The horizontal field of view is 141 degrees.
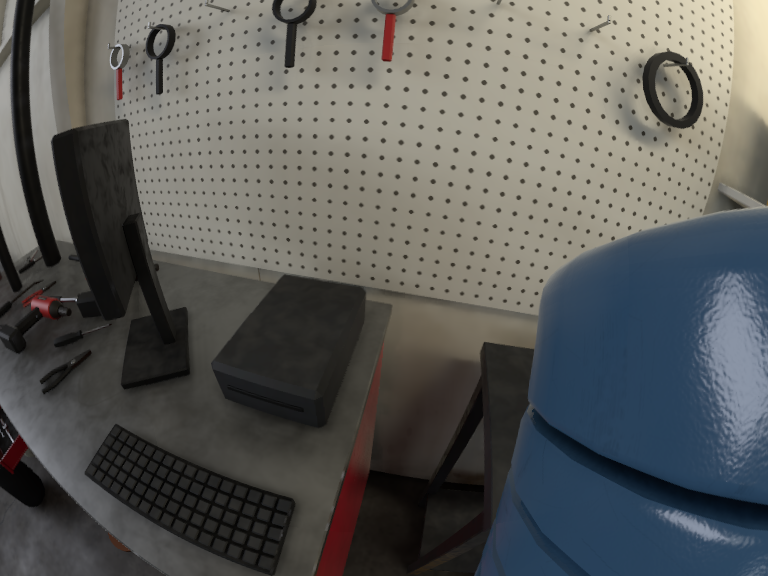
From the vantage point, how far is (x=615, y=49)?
38.1 centimetres

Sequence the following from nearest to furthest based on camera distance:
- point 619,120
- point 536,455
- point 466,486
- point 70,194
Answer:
point 536,455
point 70,194
point 619,120
point 466,486

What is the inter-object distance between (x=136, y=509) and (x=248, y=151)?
0.762 m

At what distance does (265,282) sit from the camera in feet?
2.686

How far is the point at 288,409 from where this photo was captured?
1.478ft

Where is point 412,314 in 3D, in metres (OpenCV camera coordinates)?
(0.078, 0.073, 0.855)

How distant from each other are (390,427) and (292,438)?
0.815 m

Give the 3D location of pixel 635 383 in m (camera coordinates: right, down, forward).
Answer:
(0.027, 0.010, 0.025)

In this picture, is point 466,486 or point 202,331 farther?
point 466,486

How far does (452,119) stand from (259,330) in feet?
1.793

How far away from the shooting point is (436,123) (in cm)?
56.5

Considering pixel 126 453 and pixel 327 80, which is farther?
pixel 327 80

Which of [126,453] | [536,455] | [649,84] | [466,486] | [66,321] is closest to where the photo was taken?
[536,455]

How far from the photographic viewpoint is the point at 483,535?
450 mm

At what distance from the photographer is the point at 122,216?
1.319ft

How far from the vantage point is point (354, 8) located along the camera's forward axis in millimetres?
452

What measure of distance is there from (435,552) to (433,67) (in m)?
1.223

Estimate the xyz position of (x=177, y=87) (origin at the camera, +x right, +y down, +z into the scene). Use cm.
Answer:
(-54.9, -53.3, 58.0)

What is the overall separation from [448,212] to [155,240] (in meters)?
0.951

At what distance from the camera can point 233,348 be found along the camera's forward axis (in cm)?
47.1

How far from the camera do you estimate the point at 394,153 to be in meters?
0.615

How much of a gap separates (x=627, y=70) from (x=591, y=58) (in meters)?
0.092

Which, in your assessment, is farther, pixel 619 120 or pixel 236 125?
pixel 236 125
